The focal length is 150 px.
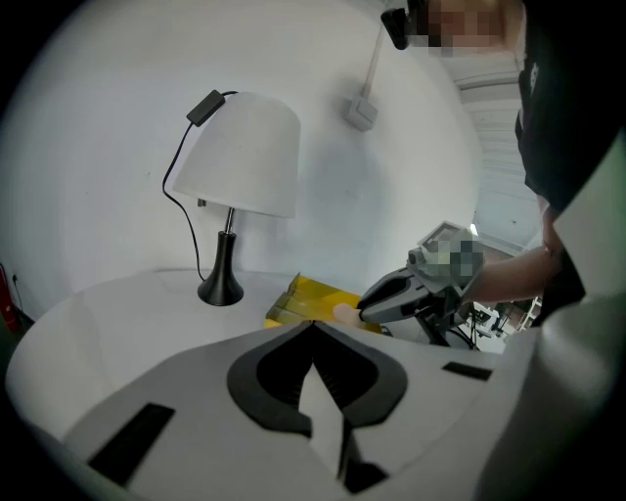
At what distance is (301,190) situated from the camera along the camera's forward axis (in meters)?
0.410

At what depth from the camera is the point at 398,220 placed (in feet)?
2.019

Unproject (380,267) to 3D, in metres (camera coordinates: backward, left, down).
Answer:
(-0.662, -0.324, 0.090)

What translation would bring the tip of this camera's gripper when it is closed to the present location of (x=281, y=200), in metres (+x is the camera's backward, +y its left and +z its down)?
(-0.096, 0.052, -0.124)

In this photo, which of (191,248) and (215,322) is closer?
(215,322)

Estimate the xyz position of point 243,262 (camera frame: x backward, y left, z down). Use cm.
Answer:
(-40.7, 20.0, 4.1)

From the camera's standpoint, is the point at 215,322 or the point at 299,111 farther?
the point at 299,111

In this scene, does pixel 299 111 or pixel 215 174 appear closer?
pixel 215 174

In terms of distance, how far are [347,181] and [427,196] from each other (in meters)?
0.564

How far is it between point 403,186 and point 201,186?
712 millimetres

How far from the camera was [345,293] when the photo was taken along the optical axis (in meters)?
0.376

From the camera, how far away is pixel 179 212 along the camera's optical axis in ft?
0.970

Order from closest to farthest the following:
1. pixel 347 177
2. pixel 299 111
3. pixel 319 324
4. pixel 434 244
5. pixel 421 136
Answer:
pixel 319 324 → pixel 434 244 → pixel 299 111 → pixel 347 177 → pixel 421 136

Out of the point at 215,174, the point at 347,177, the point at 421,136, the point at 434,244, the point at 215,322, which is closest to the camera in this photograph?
the point at 215,174

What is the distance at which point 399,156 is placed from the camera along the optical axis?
1.664 ft

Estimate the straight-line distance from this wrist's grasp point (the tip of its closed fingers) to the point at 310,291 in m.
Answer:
0.289

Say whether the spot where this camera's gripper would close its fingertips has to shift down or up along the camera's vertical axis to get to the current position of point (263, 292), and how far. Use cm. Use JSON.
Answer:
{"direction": "down", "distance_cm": 5.4}

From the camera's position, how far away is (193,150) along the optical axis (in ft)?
0.490

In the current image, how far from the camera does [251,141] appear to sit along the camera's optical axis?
157 millimetres

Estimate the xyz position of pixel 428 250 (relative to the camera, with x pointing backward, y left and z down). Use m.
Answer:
(-0.179, -0.167, 0.003)

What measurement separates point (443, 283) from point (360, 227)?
407 mm

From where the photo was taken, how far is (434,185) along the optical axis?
67.0 cm

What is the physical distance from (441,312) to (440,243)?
98 millimetres

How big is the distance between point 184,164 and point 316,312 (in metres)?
0.370

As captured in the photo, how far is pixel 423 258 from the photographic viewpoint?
0.197 m

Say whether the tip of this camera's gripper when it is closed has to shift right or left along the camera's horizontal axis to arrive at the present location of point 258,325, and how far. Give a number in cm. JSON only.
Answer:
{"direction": "left", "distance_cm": 10.5}

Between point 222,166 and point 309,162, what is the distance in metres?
0.303
